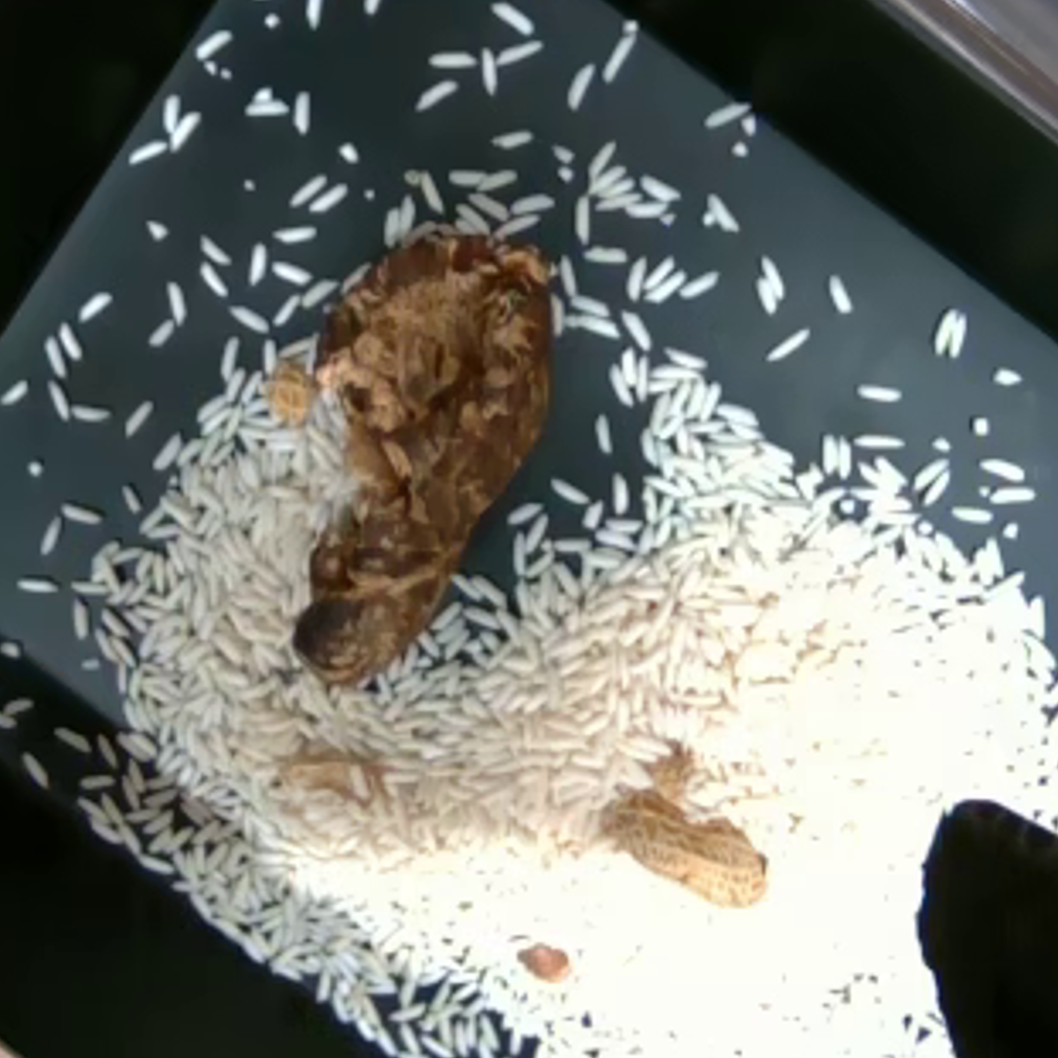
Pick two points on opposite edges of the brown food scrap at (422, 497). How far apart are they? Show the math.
Real size ≈ 5.9 cm
Endpoints: (409, 644), (447, 234)
Size in pixels = √((447 − 409)² + (644 − 234)²) = 412 px
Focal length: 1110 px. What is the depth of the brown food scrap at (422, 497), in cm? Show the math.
Depth = focal length × real size / size in pixels = 1110 × 5.9 / 412 = 15.9 cm
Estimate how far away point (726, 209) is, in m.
0.167
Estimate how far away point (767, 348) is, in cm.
17.0
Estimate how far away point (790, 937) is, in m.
0.183
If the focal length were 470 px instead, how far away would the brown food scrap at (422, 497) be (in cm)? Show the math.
Depth = focal length × real size / size in pixels = 470 × 5.9 / 412 = 6.7 cm
